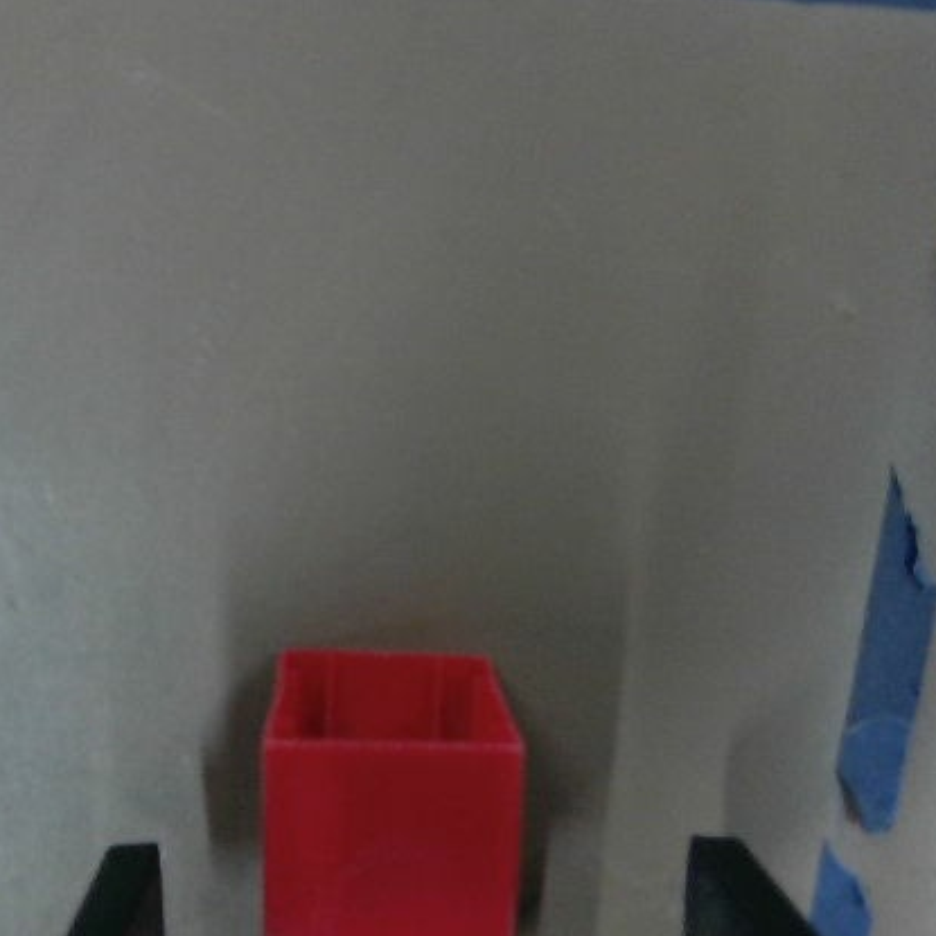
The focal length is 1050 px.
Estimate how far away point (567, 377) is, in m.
0.145
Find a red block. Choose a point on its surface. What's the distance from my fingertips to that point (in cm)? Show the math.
Where the fingertips would meet: pixel (420, 880), depth ≈ 16.0 cm
Red block: pixel (391, 749), depth ≈ 12.3 cm
Forward = object depth − fingertip depth = 12.3 − 16.0 = -3.7 cm
Right of the fingertips ≈ -0.6 cm
Down from the fingertips ≈ -2.9 cm
Total distance = √(forward² + right² + down²) = √((-3.7)² + (-0.6)² + (-2.9)²) = 4.7 cm
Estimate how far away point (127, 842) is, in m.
0.161
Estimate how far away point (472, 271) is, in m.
0.142
